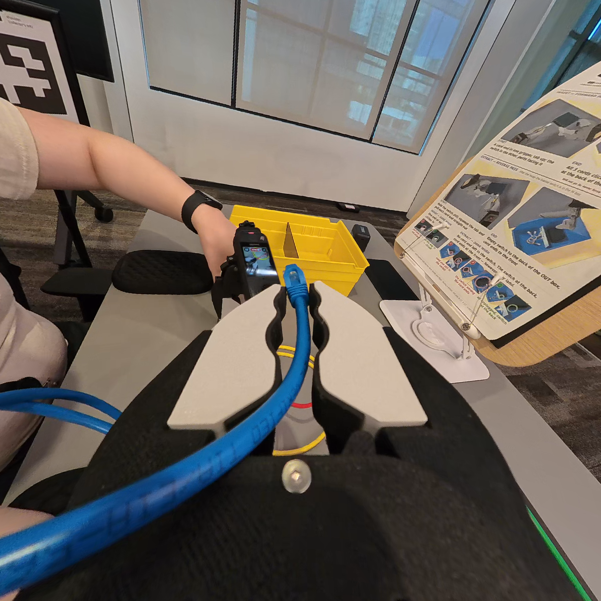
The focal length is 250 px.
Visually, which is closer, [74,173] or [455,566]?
[455,566]

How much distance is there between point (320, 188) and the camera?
311.5 centimetres

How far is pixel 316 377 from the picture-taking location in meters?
0.076

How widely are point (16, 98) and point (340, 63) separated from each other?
2.752 meters

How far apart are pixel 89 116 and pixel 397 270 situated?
9.141ft

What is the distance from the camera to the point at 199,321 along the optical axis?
0.449 m

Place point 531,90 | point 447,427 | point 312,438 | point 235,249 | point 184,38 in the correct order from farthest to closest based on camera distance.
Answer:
1. point 531,90
2. point 184,38
3. point 312,438
4. point 235,249
5. point 447,427

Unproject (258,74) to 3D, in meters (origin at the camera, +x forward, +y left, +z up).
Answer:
(2.330, 0.386, 2.089)

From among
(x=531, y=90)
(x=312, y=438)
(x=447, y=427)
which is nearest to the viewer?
(x=447, y=427)

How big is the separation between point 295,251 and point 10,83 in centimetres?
81.9

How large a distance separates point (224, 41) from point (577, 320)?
3.042 metres

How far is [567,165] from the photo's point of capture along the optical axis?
345 mm

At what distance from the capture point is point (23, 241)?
153.4 cm

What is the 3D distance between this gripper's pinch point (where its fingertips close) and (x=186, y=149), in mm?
3039

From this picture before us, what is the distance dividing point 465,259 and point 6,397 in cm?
52.6

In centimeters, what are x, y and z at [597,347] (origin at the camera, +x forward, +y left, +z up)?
(208.6, -245.3, -38.7)

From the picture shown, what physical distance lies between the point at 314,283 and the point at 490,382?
0.550 m

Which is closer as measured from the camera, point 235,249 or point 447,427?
point 447,427

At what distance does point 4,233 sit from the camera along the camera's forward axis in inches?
60.49

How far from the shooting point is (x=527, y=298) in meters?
0.339

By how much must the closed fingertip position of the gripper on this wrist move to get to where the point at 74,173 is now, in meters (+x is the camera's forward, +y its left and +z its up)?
(0.225, 0.330, 0.179)

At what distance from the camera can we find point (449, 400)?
0.226 feet

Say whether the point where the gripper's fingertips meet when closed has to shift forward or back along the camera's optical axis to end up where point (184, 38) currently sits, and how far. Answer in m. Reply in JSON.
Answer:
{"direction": "forward", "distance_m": 1.927}

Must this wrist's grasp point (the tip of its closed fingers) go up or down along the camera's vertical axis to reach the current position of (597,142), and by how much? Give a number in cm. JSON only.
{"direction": "up", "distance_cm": 20.0}

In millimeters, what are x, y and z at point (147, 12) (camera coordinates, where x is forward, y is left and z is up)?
(1936, 1177, 2210)

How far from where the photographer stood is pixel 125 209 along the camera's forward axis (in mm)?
2050

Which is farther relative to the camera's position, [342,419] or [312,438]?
[312,438]
